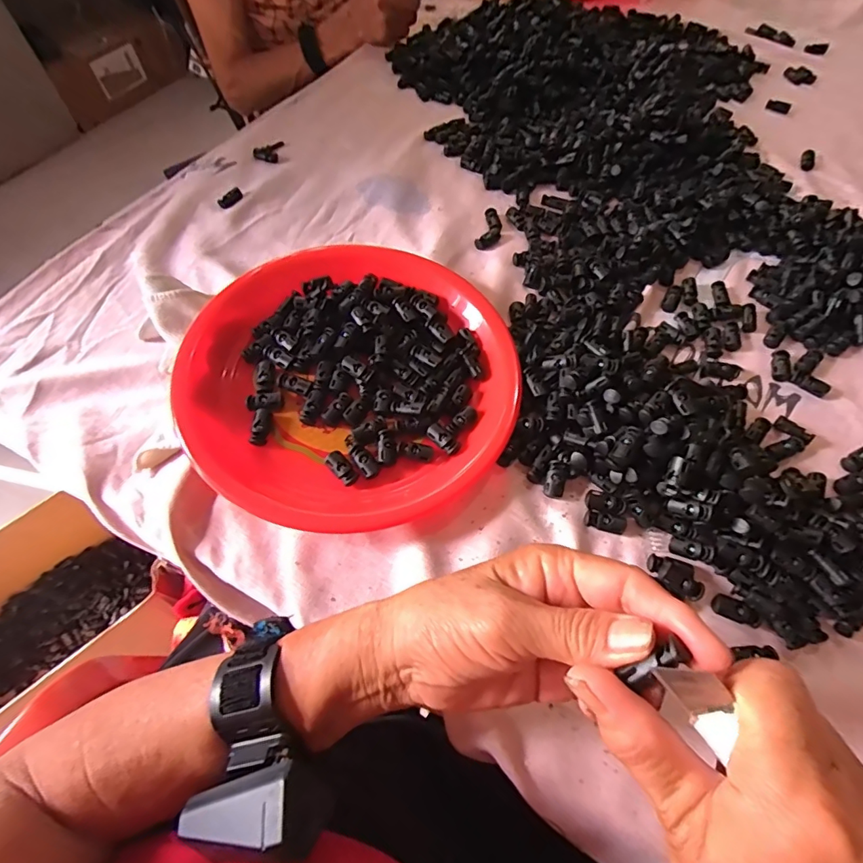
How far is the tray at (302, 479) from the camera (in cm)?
38.4
